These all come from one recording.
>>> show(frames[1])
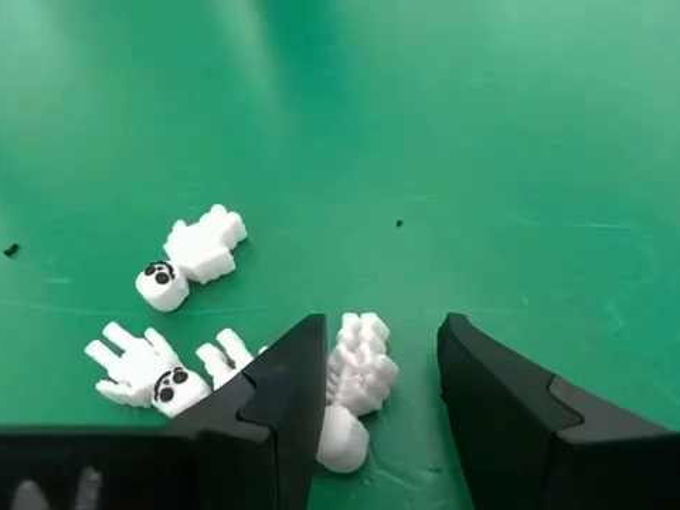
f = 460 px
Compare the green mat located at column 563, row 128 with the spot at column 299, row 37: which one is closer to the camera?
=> The green mat located at column 563, row 128.
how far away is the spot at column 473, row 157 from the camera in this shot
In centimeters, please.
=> 13.3 cm.
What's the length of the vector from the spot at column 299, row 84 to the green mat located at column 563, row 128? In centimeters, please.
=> 8.5 cm.
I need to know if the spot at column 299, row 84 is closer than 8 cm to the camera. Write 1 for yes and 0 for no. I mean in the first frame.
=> 0
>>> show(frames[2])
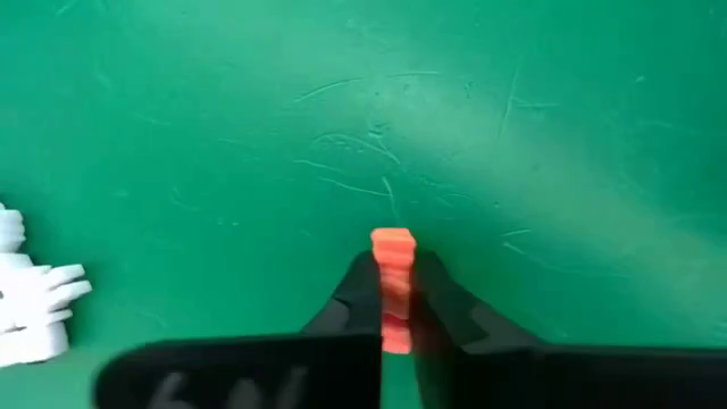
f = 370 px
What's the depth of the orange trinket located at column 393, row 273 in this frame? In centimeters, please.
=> 9.6 cm.
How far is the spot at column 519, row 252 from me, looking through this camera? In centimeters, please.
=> 9.8 cm.
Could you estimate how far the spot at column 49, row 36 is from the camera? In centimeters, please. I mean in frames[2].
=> 11.1 cm.
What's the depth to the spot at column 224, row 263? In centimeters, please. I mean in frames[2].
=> 10.5 cm.
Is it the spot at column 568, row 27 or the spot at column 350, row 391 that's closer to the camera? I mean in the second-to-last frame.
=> The spot at column 350, row 391.
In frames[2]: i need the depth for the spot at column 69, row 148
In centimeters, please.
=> 11.1 cm.
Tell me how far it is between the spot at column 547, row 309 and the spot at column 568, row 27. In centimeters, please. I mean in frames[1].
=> 11.1 cm.
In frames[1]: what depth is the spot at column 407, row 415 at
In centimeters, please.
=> 9.9 cm.
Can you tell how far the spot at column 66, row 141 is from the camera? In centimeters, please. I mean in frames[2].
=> 11.1 cm.
